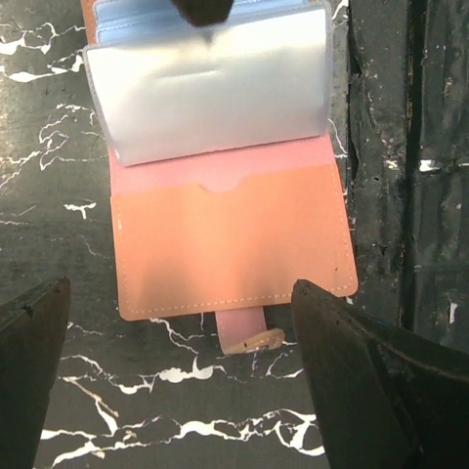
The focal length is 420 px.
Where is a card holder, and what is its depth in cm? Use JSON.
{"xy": [214, 88], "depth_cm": 17.1}
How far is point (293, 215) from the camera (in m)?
0.19
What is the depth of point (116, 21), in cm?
18.6
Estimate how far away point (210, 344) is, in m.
0.22
